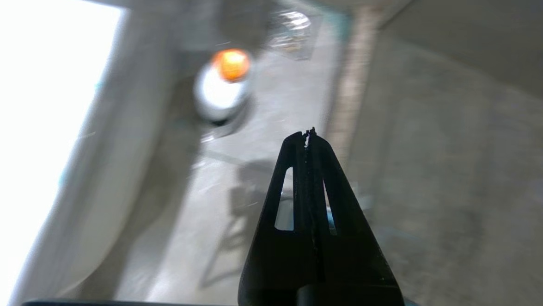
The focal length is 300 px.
Looking at this photo, what's the depth of the point at <201, 154>?
Answer: About 21.9 inches.
How far from the camera would you say the point at <202, 139> is?
Answer: About 22.0 inches.
depth from camera for the point at <426, 217>
Answer: About 23.9 inches.
